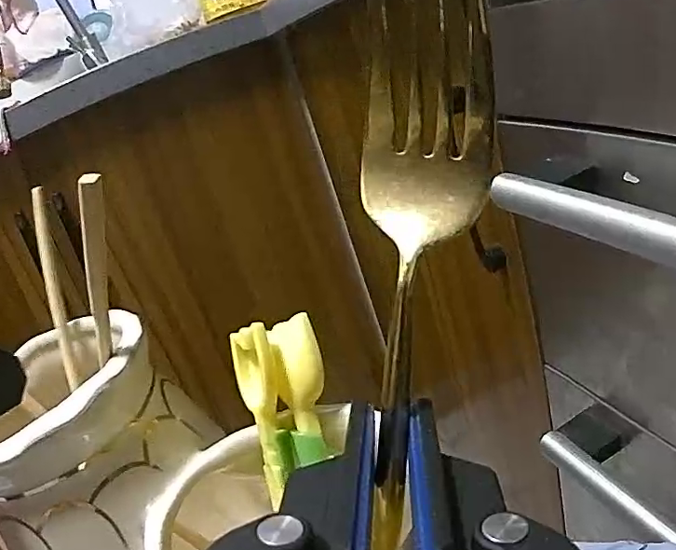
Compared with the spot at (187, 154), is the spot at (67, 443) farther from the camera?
no
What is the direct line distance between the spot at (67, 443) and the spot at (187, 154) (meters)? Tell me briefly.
roughly 0.69 meters
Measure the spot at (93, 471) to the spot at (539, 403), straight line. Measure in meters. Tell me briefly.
0.44 meters
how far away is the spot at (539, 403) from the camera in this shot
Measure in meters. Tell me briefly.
Depth: 0.49 meters.
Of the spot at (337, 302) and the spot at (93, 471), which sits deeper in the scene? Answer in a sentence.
The spot at (337, 302) is farther.
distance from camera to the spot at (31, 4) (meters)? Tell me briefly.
Estimated at 0.93 meters.
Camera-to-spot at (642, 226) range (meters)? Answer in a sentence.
It's roughly 0.22 meters from the lens.
